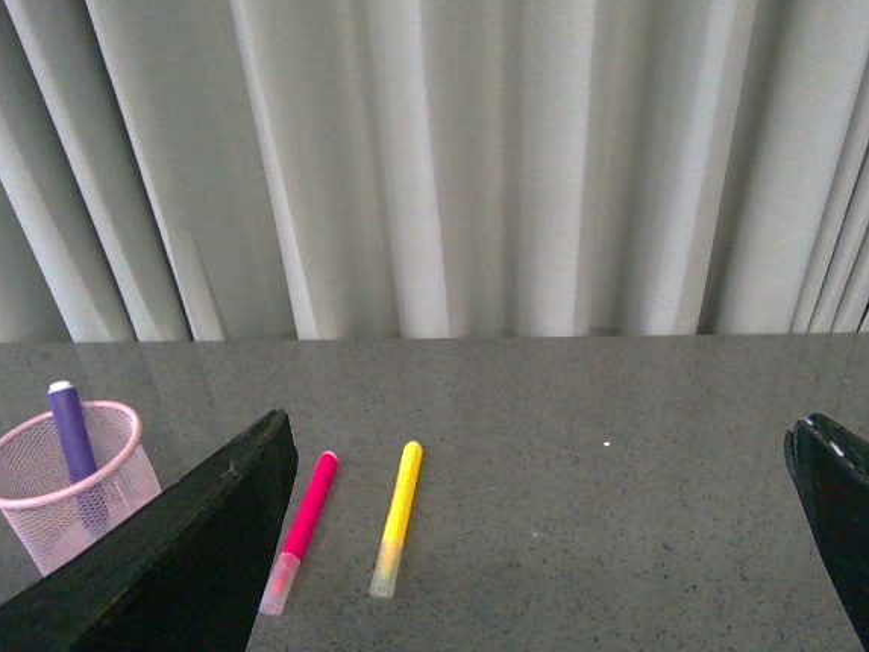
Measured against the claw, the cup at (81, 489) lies left.
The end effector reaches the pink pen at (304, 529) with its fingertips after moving 13cm to the left, 28cm down and 21cm forward.
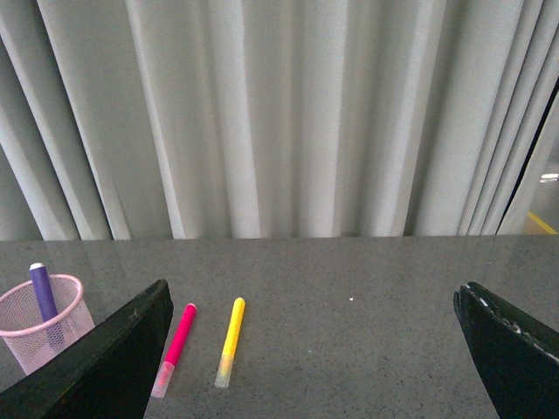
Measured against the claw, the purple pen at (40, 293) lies left.
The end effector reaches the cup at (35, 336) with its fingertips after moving 26cm to the left, 21cm down and 16cm forward.
